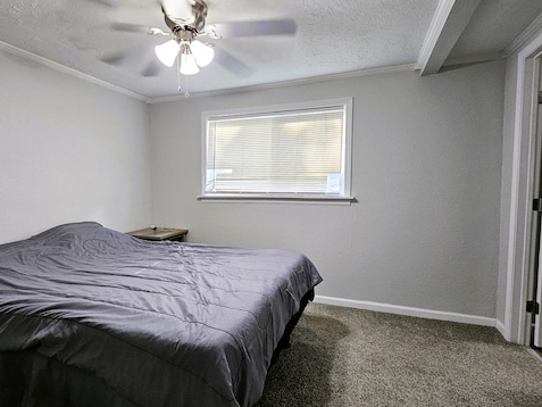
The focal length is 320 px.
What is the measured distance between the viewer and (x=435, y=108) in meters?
2.98

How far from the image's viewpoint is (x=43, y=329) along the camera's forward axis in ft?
4.39

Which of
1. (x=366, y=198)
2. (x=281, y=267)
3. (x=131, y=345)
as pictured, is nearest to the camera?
(x=131, y=345)

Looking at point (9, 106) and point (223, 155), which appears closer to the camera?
point (9, 106)

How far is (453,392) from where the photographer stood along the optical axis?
6.43ft

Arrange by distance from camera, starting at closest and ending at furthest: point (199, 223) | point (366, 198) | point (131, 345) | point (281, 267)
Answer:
point (131, 345) → point (281, 267) → point (366, 198) → point (199, 223)

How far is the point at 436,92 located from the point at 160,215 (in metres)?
3.30

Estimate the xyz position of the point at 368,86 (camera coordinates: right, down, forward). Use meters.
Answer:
(0.93, -1.12, 3.17)

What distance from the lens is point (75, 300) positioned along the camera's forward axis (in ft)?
4.91

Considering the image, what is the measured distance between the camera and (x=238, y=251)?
263cm

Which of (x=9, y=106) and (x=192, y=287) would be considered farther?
(x=9, y=106)

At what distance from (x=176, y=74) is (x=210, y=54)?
1.29 metres

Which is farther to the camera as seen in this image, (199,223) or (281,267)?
(199,223)

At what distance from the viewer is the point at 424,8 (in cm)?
207

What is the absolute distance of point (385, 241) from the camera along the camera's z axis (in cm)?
317

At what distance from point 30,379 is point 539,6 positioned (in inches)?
135

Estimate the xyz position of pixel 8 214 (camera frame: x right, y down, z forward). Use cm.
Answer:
(-211, 9, 239)

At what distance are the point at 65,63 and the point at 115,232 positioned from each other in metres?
1.60

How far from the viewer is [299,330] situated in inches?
107

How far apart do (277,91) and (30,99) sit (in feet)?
7.60

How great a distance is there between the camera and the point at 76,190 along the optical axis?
300 cm

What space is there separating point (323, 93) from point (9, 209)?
301cm

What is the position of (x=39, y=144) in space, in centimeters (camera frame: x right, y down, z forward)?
(-203, -51, 263)
